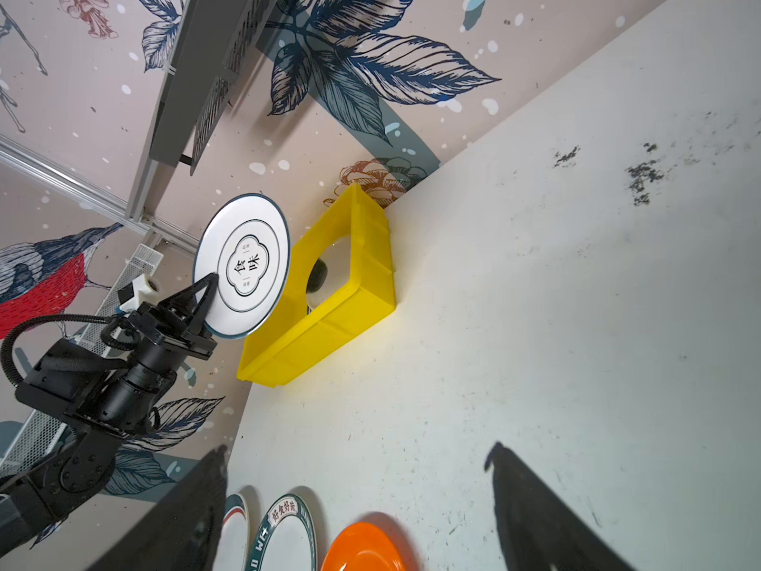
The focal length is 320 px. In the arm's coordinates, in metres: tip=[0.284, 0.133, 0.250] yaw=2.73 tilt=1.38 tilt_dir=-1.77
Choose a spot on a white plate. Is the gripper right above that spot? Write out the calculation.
White plate: at (245, 248)
Going straight down, the gripper lands at: (638, 555)
Error right in the picture ≈ -0.225 m
Error up in the picture ≈ 0.314 m
Picture right, in the arm's axes = (cos(yaw), sin(yaw)) = (cos(2.73), sin(2.73)) = (-0.916, 0.400)
Picture up, in the arm's axes = (-sin(yaw), cos(yaw)) = (-0.400, -0.916)
Move = error right * picture right + error up * picture up = -0.225 * (-0.916, 0.400) + 0.314 * (-0.400, -0.916) = (0.080, -0.378) m
Goal = tip + move = (0.284, 0.133) + (0.080, -0.378) = (0.364, -0.245) m
Length of the move = sqrt(0.080^2 + (-0.378)^2) = 0.386 m
Lined up (within 0.02 m)? 0.386 >= 0.02, so no
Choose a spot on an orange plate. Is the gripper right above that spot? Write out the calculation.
Orange plate: at (363, 550)
Going straight down, the gripper lands at: (638, 555)
Error right in the picture ≈ -0.245 m
Error up in the picture ≈ 0.032 m
Picture right, in the arm's axes = (cos(yaw), sin(yaw)) = (cos(2.73), sin(2.73)) = (-0.916, 0.400)
Picture up, in the arm's axes = (-sin(yaw), cos(yaw)) = (-0.400, -0.916)
Move = error right * picture right + error up * picture up = -0.245 * (-0.916, 0.400) + 0.032 * (-0.400, -0.916) = (0.212, -0.127) m
Goal = tip + move = (0.284, 0.133) + (0.212, -0.127) = (0.496, 0.006) m
Length of the move = sqrt(0.212^2 + (-0.127)^2) = 0.247 m
Lined up (within 0.02 m)? 0.247 >= 0.02, so no
